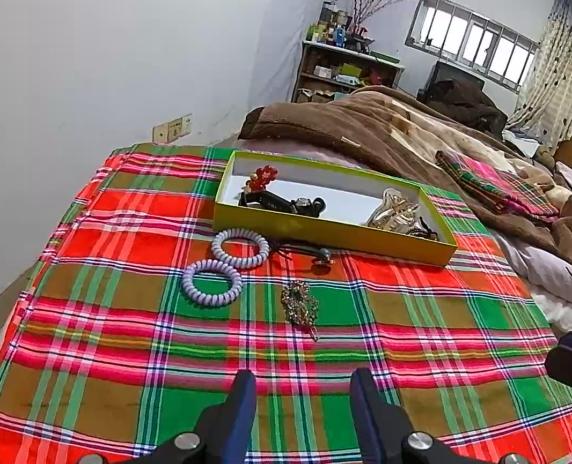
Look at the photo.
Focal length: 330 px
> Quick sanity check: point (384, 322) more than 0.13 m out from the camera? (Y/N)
Y
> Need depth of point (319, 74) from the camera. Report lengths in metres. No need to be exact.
2.29 m
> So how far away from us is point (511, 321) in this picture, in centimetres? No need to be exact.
31 cm
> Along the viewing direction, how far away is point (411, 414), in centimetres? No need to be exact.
20 cm
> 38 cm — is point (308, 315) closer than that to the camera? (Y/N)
Y
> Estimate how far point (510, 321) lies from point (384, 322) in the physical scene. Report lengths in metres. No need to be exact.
0.18 m
